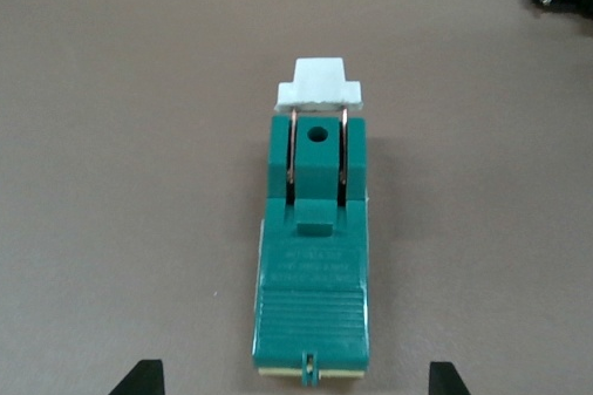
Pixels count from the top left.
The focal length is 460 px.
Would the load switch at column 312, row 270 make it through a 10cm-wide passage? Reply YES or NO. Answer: YES
